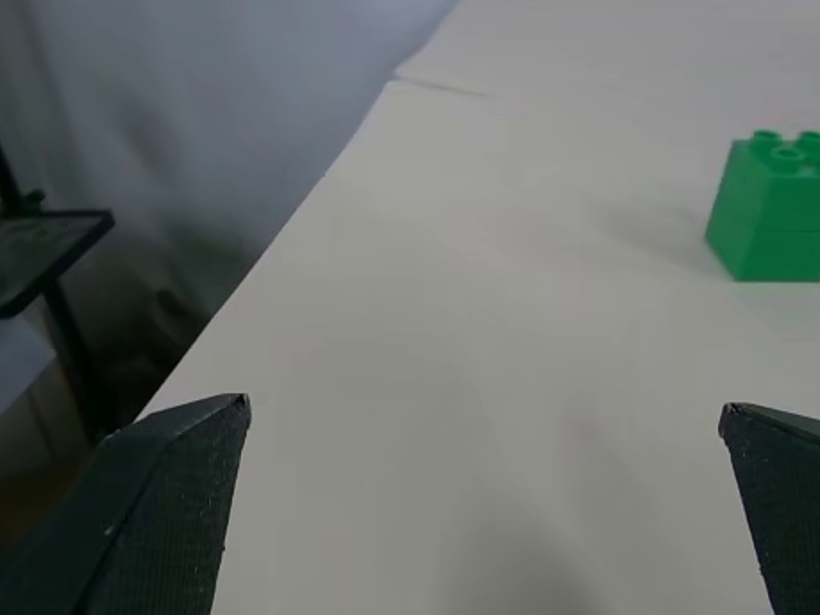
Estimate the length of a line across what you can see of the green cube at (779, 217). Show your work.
Real span ≈ 5.3 cm
Endpoints: (758, 282), (809, 131)
Span in pixels = √((809 − 758)² + (282 − 131)²) = 159 px
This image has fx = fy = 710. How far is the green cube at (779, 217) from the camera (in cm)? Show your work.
Distance from the camera = focal length × real span ÷ span in pixels = 710 × 5.3 ÷ 159 = 23.7 cm
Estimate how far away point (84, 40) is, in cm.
86.5
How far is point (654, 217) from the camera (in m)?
0.28
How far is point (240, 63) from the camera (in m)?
0.85
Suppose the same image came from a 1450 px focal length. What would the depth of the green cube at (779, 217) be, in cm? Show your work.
Distance from the camera = focal length × real span ÷ span in pixels = 1450 × 5.3 ÷ 159 = 48.3 cm
